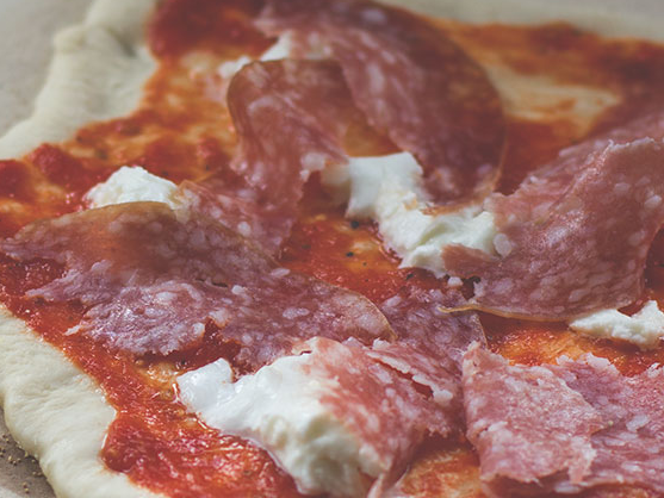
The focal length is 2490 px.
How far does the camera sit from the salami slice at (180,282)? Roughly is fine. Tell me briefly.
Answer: 448 mm from the camera.
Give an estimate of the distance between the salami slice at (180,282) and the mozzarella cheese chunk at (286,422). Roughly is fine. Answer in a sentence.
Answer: I'd say 48 mm.
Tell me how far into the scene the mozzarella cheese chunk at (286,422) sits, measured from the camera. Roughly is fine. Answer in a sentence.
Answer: I'd say 411 mm.
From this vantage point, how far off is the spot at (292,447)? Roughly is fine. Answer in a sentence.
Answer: It's about 409 mm away.
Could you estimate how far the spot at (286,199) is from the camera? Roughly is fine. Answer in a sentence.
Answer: I'd estimate 473 mm.
